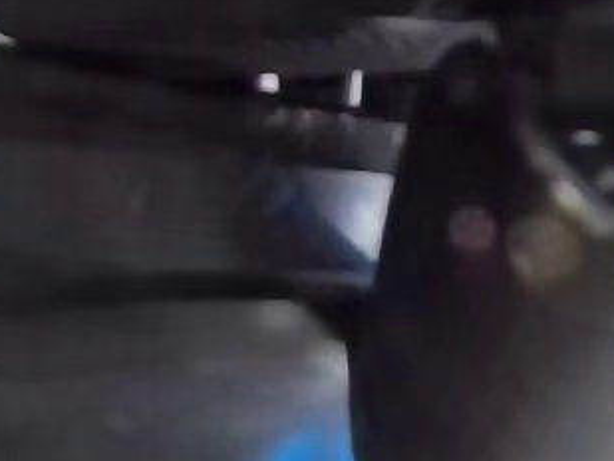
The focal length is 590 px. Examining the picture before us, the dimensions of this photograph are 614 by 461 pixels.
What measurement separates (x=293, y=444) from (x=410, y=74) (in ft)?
0.209

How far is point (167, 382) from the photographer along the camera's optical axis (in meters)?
0.080

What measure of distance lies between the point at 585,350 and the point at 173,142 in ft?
0.160

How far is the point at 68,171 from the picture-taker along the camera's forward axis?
6.9 cm

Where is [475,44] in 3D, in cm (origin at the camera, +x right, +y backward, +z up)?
(1.4, -5.0, 1.5)

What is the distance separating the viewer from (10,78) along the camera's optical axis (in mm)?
67

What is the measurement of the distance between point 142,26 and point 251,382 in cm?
5.4

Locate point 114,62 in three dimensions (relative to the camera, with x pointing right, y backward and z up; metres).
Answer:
(-0.023, -0.069, 0.020)

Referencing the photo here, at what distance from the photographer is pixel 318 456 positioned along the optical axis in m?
0.100

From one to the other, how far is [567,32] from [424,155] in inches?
0.55

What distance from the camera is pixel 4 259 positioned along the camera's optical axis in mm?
69

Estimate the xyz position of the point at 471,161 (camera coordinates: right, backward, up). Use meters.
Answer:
(0.013, -0.047, 0.005)

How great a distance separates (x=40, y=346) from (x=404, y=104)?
0.184ft

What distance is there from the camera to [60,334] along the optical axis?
2.85 inches

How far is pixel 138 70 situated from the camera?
69 mm

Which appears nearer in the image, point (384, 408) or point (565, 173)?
point (565, 173)

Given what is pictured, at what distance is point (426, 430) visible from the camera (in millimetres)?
59

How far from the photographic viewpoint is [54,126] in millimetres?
68
